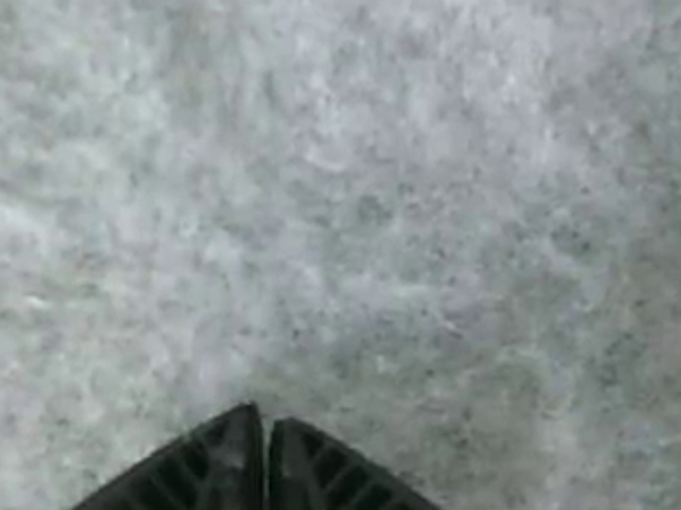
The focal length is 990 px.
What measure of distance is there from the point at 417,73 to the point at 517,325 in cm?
3.7

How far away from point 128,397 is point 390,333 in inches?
1.42

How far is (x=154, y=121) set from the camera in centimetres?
12.9

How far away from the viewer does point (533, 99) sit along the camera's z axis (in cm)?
13.5

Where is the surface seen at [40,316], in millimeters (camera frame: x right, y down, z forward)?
(-39, 8, 128)

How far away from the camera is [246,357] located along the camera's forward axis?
0.435 ft

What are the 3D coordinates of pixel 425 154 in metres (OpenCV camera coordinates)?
(0.011, -0.013, 0.134)

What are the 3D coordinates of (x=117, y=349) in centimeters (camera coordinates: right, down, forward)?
(-2.9, 1.2, 13.0)

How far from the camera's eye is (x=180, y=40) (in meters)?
0.129

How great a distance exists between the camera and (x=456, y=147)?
134 millimetres

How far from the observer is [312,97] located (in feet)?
0.432

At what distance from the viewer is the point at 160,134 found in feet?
0.424

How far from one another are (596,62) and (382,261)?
0.129 feet

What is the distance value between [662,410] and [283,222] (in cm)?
5.9

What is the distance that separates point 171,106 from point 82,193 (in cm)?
1.6

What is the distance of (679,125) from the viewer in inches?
5.40

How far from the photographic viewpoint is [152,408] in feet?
0.431
